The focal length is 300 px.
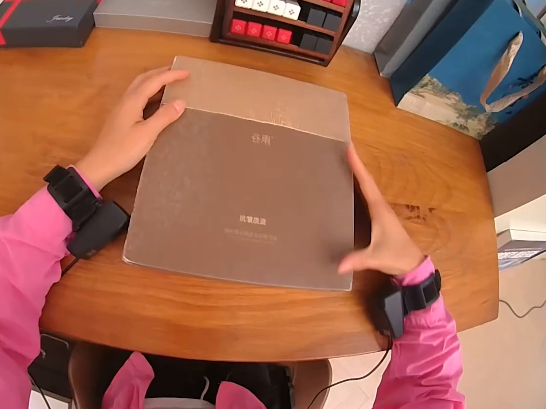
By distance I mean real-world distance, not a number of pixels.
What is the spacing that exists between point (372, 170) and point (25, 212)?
16.88 inches

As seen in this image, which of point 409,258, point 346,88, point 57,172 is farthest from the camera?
point 346,88

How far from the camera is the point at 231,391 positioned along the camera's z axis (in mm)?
390

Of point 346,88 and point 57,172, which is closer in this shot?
point 57,172

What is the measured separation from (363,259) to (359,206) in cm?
6.6

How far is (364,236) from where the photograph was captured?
12.71 inches

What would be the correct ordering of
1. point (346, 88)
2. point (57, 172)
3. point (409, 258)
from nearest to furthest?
point (57, 172), point (409, 258), point (346, 88)

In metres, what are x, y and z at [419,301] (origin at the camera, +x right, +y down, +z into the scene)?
(0.181, 0.119, 0.317)

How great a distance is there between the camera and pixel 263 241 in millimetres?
289

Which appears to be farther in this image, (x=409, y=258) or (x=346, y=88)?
(x=346, y=88)

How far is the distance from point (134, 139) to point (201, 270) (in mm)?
142

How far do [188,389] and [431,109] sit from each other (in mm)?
623

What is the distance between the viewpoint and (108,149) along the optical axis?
25.4 cm

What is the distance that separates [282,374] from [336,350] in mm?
253

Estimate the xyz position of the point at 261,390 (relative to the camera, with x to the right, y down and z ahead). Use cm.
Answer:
(-0.3, 32.4, 44.6)

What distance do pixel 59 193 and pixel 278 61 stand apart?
36.4 cm

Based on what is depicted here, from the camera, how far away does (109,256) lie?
0.910 ft

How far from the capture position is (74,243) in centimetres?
23.6

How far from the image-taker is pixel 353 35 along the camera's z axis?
466mm

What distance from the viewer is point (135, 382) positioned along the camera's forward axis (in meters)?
0.353

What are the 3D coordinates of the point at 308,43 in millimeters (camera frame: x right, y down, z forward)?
(56, -216, 364)

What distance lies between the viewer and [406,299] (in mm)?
323
